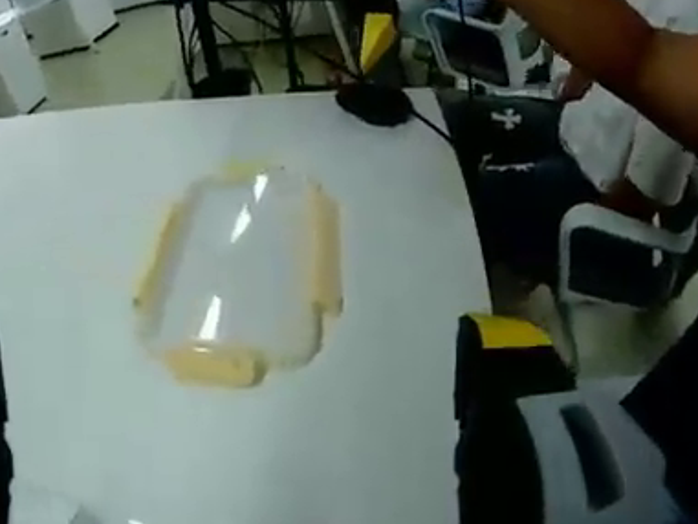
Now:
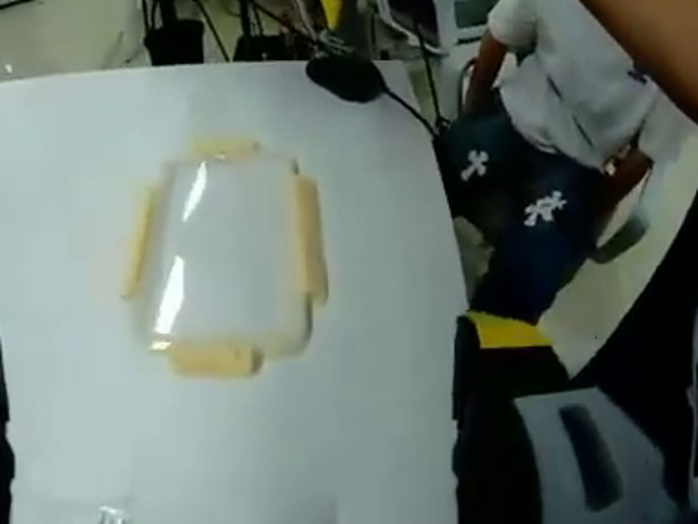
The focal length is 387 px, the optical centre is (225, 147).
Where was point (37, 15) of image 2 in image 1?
[92, 64]
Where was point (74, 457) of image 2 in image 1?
[59, 454]
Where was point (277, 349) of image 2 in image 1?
[282, 360]
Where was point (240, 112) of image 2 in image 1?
[269, 139]
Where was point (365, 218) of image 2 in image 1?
[386, 235]
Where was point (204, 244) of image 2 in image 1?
[220, 258]
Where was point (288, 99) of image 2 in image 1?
[317, 126]
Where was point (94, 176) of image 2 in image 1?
[123, 195]
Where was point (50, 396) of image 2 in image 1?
[47, 393]
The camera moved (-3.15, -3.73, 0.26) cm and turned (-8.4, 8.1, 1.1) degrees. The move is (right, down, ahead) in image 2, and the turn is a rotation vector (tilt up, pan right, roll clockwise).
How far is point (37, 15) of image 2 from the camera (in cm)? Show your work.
Same point in image 1: (92, 64)
Lens distortion: too large to triangulate
Estimated depth ≈ 301.5 cm
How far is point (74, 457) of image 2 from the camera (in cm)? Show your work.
Same point in image 1: (59, 454)
Lens distortion: too large to triangulate
Estimated depth ≈ 20.4 cm
